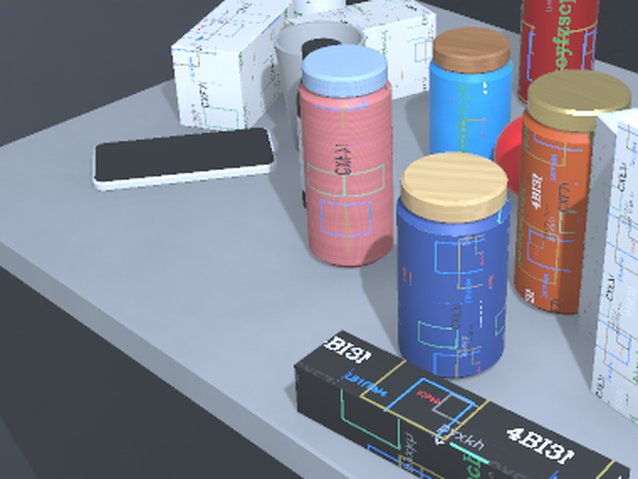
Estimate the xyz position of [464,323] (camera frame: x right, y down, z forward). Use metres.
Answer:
(0.088, 0.051, 0.718)

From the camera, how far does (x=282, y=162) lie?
3.277 ft

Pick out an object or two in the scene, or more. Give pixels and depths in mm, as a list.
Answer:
- jar (452, 263): 695 mm
- phone (182, 158): 994 mm

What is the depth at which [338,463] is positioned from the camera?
0.69 metres

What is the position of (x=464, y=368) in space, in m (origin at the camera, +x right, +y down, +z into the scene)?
(0.090, 0.080, 0.737)

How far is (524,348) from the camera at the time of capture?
770 mm

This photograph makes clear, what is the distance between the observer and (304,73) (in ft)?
2.61

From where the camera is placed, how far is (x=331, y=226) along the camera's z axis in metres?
0.84

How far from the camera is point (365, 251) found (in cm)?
84.7

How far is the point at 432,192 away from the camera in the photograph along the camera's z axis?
0.69 meters

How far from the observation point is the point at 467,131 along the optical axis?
0.93 m
